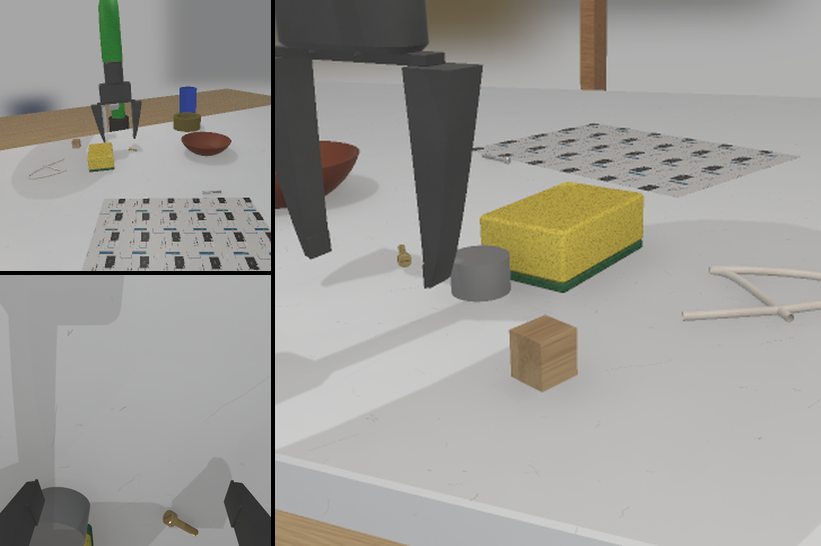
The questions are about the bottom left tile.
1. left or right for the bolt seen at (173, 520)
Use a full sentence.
To grasp the bolt seen at (173, 520), the jaws have to slide right.
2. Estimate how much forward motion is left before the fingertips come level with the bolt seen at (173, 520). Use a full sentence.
The axial distance from the jaws to the bolt seen at (173, 520) is 1.2 centimeters.
